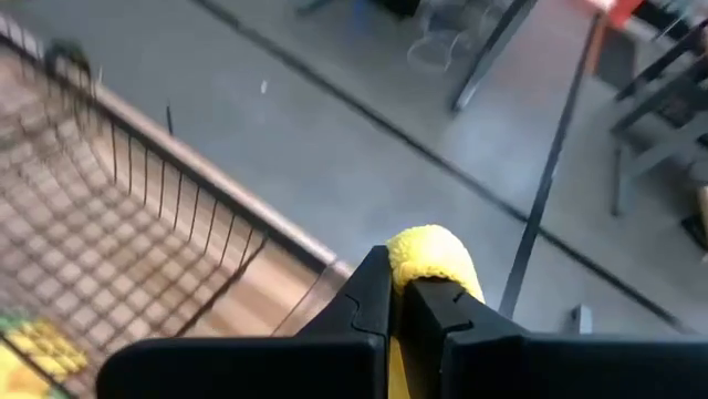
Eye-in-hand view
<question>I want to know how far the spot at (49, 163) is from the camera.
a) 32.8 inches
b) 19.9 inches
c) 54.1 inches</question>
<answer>b) 19.9 inches</answer>
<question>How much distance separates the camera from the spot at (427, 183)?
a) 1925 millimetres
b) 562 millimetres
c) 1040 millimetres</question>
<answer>a) 1925 millimetres</answer>
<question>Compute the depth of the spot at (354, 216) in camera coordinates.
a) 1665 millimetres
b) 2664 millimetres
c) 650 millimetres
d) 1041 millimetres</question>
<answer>a) 1665 millimetres</answer>
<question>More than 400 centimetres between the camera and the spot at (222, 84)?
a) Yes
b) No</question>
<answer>b) No</answer>
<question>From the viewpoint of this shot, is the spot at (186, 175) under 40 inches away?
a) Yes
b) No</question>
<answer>a) Yes</answer>
